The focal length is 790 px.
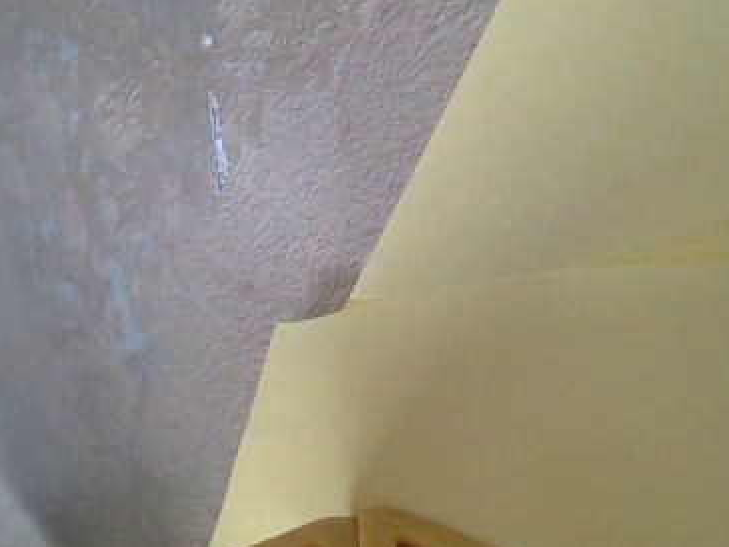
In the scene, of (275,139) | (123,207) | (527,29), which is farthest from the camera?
(123,207)

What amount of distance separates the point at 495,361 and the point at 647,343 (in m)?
0.016

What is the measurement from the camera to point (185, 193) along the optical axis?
10.4 cm

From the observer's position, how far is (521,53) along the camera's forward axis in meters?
0.065

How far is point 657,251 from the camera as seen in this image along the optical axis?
0.062 meters

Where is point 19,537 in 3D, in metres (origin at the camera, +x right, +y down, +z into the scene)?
(-0.087, 0.067, 0.199)

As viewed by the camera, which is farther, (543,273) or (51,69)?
(51,69)

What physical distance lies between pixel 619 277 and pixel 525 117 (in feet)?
0.051

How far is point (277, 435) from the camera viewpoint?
0.334 feet

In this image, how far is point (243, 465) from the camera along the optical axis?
10.9 cm

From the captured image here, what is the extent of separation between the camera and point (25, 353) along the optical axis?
0.162 m

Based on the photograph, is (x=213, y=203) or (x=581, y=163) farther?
(x=213, y=203)

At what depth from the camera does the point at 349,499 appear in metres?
0.094

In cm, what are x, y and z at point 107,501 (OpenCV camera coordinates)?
(-4.9, 4.4, 15.1)

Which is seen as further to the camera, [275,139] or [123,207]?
[123,207]

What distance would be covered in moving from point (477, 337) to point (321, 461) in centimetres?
3.1

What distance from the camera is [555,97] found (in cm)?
6.4

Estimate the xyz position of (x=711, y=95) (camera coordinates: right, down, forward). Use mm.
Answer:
(25, -13, 56)

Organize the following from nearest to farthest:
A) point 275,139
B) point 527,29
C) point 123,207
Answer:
1. point 527,29
2. point 275,139
3. point 123,207

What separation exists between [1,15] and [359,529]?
104mm

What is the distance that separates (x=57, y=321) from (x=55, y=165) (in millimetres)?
32

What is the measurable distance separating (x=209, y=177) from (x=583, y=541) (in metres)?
0.060

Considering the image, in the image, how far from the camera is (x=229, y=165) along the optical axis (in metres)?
0.096
